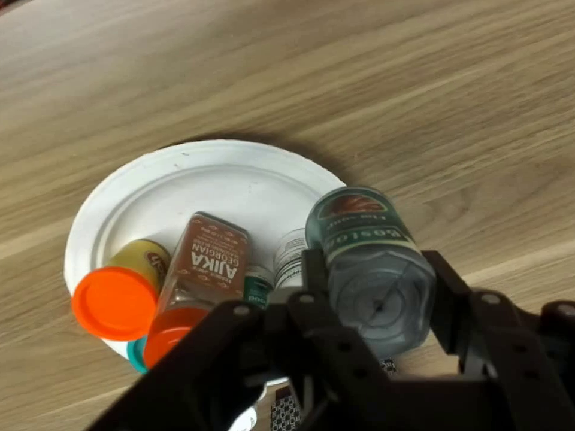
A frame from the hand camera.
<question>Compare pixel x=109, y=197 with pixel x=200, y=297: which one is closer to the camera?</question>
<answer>pixel x=200, y=297</answer>
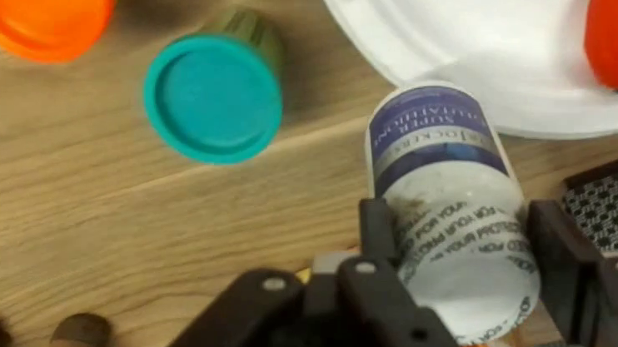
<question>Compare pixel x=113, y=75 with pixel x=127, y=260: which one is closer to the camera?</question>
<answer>pixel x=113, y=75</answer>
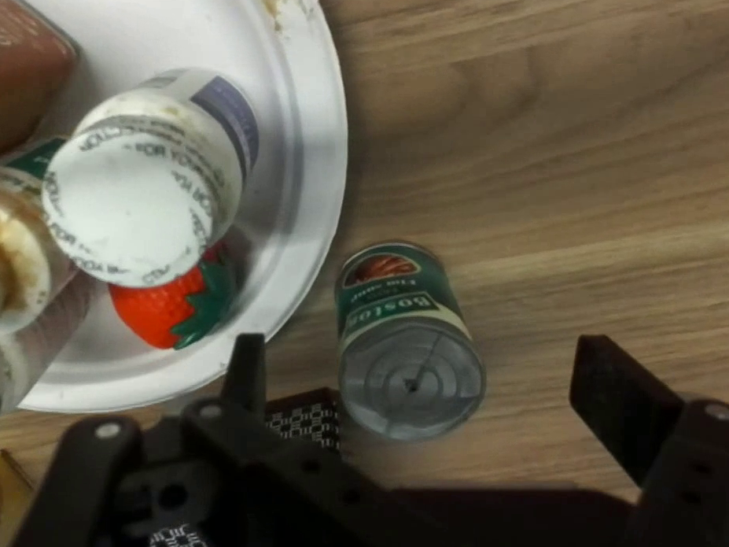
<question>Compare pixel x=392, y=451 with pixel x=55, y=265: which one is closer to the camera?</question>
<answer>pixel x=55, y=265</answer>
